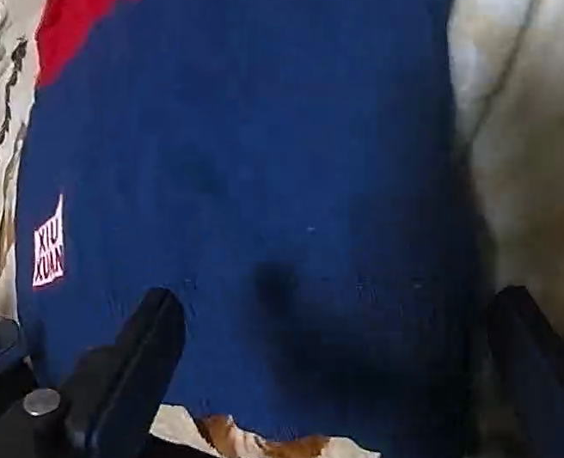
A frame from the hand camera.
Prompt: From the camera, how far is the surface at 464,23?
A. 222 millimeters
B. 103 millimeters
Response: B. 103 millimeters

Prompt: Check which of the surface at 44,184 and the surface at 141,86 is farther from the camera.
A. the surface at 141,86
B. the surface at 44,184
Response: B. the surface at 44,184

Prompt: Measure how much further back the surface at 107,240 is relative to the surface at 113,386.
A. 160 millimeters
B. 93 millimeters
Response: A. 160 millimeters

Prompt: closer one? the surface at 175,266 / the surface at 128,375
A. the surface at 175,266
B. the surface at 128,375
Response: B. the surface at 128,375

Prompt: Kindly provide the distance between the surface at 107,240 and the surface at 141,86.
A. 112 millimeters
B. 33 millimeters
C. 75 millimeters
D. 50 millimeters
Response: C. 75 millimeters

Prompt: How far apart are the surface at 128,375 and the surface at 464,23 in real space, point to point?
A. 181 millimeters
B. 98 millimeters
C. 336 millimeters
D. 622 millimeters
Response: B. 98 millimeters

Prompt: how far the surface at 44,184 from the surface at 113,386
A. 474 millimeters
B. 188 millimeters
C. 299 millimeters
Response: C. 299 millimeters

